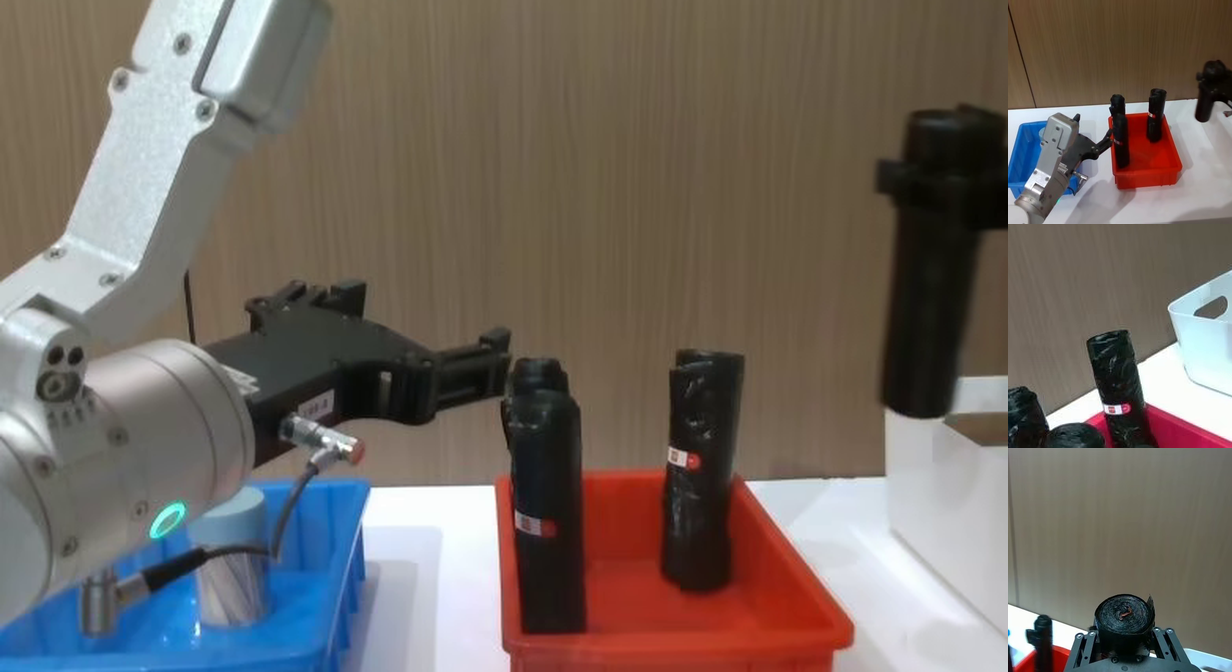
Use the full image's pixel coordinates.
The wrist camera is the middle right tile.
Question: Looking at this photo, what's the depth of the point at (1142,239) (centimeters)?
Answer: 69.4 cm

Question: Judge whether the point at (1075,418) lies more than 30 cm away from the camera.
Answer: Yep

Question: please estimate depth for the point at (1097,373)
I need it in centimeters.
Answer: 44.5 cm

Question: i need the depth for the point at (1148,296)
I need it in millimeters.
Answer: 726 mm

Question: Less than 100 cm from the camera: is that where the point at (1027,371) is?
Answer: Yep

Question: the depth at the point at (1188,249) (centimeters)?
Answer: 76.0 cm

